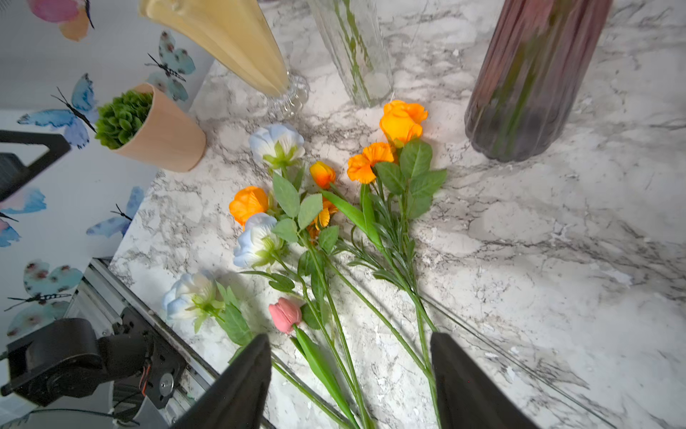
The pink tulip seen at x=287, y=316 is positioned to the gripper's left.
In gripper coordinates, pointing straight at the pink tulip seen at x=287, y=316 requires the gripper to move down.
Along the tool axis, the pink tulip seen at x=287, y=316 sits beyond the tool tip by 16.5 cm.
